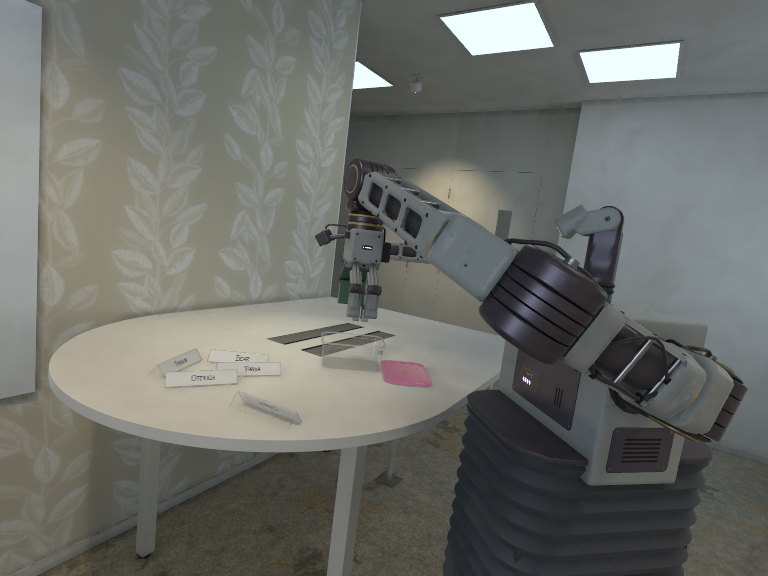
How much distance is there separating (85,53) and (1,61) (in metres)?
0.247

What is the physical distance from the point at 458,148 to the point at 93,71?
371.3cm

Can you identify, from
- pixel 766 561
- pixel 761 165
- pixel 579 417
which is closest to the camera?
pixel 579 417

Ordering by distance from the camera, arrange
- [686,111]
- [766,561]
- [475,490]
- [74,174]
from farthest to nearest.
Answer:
[686,111] → [766,561] → [74,174] → [475,490]

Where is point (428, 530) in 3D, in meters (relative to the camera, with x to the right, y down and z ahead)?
(0.210, 1.146, 2.051)

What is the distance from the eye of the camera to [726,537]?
7.484ft

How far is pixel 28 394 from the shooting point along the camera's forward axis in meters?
1.447

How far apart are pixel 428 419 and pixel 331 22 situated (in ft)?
7.194

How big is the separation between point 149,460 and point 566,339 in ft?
5.575

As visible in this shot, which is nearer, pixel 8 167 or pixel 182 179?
pixel 8 167

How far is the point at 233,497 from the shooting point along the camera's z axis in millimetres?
2116

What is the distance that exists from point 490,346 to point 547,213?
2693mm

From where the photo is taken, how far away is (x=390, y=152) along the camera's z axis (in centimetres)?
506.2

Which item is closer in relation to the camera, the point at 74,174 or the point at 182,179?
the point at 74,174

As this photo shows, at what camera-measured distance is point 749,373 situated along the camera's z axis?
10.760ft

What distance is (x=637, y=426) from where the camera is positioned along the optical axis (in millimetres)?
739

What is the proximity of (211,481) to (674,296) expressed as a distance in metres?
3.589

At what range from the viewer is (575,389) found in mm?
785

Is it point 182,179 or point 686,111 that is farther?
point 686,111

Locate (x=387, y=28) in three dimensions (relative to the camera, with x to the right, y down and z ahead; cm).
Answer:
(2.3, -173.2, 289.6)

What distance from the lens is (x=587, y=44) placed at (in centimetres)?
277.8

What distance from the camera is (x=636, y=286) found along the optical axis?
364.1 cm

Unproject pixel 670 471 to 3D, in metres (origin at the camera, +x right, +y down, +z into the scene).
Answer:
(0.509, 0.326, 0.772)
